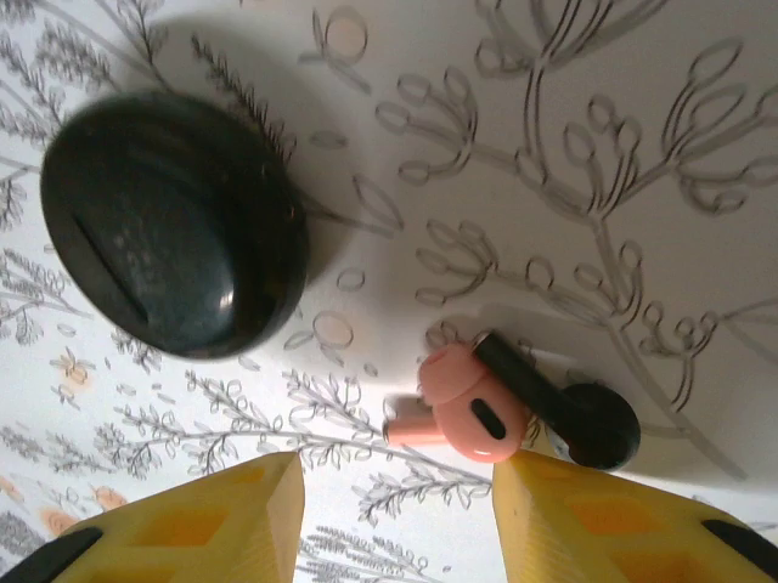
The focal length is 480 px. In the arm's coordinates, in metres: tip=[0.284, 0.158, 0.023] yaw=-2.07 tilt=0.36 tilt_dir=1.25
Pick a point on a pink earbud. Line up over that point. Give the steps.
Pink earbud: at (477, 415)
Where the gripper would land: (414, 436)
Offset right in the picture ≈ 0.013 m
Offset up in the picture ≈ 0.015 m
Picture right, in the arm's axes = (cos(yaw), sin(yaw)) = (cos(-2.07), sin(-2.07)) = (-0.479, -0.878)
Picture up, in the arm's axes = (-sin(yaw), cos(yaw)) = (0.878, -0.479)
Move = offset right × picture right + offset up × picture up = 0.013 × (-0.479, -0.878) + 0.015 × (0.878, -0.479) = (0.007, -0.019) m
Target = tip + move = (0.284, 0.158) + (0.007, -0.019) = (0.291, 0.139) m
Length of the move = √(0.007² + (-0.019)²) = 0.02025 m
Lined up before the move (within 0.02 m)? 0.02025 ≥ 0.02, so no
